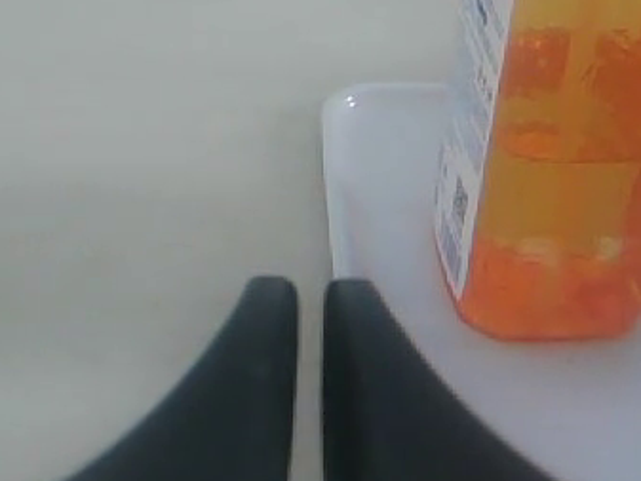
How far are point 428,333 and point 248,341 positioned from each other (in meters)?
0.274

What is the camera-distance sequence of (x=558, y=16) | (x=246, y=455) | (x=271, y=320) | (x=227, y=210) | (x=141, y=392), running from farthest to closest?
(x=227, y=210), (x=141, y=392), (x=558, y=16), (x=271, y=320), (x=246, y=455)

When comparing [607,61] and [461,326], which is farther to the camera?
[461,326]

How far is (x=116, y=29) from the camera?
53.7cm

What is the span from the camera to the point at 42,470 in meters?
0.318

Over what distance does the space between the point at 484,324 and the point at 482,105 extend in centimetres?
9.2

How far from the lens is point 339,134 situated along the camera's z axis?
1.486 ft

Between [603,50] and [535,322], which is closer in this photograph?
[603,50]

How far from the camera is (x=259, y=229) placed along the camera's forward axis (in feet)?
1.343

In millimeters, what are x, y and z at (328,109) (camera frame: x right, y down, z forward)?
(4, -65, 463)

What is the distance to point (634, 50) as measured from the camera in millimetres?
275

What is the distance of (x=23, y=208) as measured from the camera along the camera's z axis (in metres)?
0.415

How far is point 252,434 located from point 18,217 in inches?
13.96

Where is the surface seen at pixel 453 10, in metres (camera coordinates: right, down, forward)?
(0.083, -0.142, 0.567)

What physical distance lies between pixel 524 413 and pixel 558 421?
0.039 ft

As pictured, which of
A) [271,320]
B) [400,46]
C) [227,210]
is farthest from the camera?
[400,46]

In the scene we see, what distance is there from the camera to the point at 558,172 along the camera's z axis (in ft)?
1.001

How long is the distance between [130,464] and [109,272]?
1.047ft

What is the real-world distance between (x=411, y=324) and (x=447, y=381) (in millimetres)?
30

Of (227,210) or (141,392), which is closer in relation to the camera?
(141,392)

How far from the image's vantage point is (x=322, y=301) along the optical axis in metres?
0.378

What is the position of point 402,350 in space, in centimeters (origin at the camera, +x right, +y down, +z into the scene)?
(0.8, 1.1, 9.8)

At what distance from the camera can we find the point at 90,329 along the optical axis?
14.31 inches
